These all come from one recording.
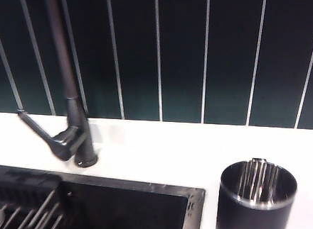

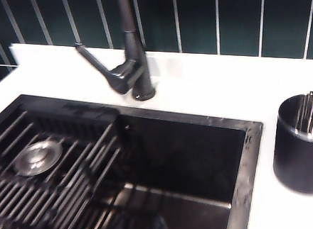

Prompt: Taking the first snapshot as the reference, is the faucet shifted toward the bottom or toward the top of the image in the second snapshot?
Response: Toward the top

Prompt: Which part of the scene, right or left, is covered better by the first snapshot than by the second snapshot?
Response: Right

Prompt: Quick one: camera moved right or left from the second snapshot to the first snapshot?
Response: Right

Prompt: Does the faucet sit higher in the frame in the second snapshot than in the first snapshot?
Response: Yes

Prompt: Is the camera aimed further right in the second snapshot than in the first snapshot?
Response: No

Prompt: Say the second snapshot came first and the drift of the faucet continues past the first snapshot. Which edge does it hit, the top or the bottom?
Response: The bottom

